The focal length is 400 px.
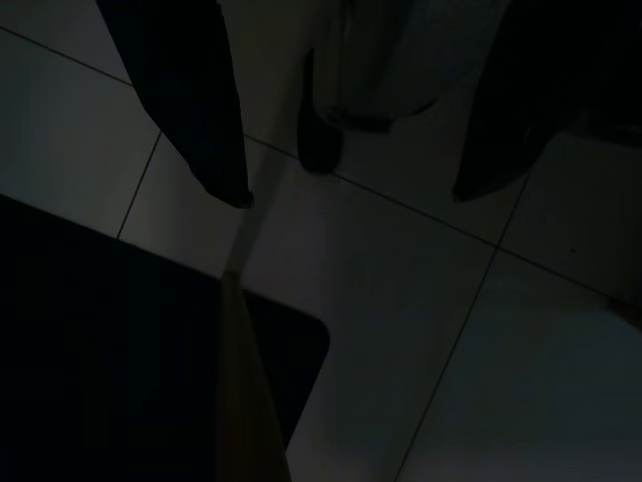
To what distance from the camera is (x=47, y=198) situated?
1.981ft

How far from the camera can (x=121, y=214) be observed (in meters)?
0.614

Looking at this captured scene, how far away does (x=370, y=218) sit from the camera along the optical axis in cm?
64.4

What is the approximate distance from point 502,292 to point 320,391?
355 millimetres

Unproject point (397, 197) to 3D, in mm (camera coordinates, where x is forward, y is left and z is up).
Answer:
(644, -123, 79)

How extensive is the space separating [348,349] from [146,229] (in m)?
0.382

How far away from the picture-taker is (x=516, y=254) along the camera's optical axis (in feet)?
2.212

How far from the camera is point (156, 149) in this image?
0.607m

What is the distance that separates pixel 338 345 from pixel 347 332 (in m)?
0.027

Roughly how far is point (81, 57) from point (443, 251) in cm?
63.7

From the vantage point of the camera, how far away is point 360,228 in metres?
0.645

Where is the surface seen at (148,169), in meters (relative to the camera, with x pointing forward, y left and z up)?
(0.610, 0.267, 0.118)

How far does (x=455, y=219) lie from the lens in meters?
0.658

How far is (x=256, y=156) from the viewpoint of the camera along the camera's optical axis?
61.9cm

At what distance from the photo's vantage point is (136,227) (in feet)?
2.026

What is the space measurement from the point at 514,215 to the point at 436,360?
28.2cm

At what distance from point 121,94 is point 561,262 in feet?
2.519

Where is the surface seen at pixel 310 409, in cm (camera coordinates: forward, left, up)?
(68.0, 1.9, -28.1)
